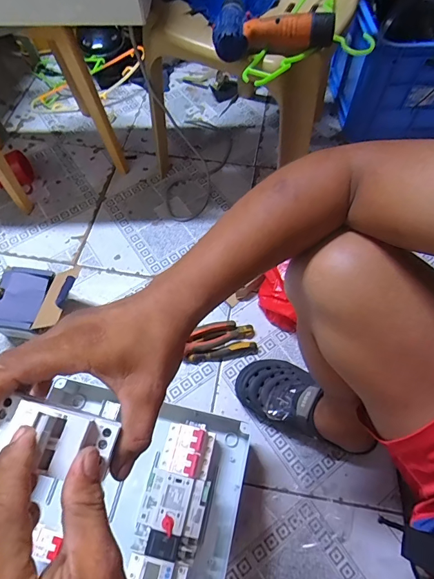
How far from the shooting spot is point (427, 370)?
1.212ft

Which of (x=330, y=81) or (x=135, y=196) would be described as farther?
(x=330, y=81)

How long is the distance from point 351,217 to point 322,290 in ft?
0.244

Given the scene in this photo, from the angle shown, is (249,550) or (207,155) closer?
(249,550)

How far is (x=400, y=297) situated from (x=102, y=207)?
860mm

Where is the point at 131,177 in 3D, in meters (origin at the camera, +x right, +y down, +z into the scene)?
(-0.244, -0.321, 1.069)

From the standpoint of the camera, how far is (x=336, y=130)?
44.71 inches

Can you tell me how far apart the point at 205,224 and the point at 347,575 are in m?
0.786

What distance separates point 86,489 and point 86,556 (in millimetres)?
32

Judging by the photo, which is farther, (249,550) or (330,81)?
(330,81)

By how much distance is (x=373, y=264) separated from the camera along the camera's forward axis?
1.130 ft

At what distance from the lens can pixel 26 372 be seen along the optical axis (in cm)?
23.9

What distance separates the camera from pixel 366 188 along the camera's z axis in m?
0.328

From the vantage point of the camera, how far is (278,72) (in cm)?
61.9

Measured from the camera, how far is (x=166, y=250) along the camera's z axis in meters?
0.969

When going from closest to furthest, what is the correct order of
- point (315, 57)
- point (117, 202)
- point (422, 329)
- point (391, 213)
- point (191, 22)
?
point (391, 213) → point (422, 329) → point (315, 57) → point (191, 22) → point (117, 202)

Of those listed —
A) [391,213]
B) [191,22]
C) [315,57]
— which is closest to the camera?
[391,213]

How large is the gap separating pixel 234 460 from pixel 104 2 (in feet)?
2.746

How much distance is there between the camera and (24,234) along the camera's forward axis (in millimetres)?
989

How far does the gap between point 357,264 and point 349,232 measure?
0.036m

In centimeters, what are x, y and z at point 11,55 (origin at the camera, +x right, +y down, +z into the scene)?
(-73.5, -83.5, 132.5)

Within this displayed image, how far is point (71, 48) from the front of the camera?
75.5 cm

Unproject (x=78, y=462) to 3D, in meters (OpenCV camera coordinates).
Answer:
(-0.083, 0.103, 0.230)
